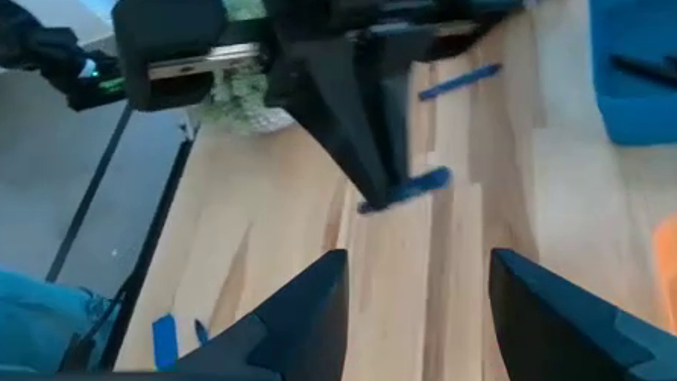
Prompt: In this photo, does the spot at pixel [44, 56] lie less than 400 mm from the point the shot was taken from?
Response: no

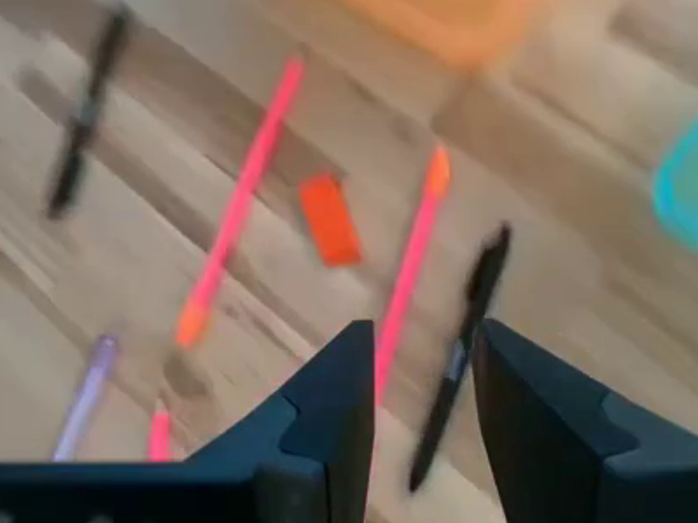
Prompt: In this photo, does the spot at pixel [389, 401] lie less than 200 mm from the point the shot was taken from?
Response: no

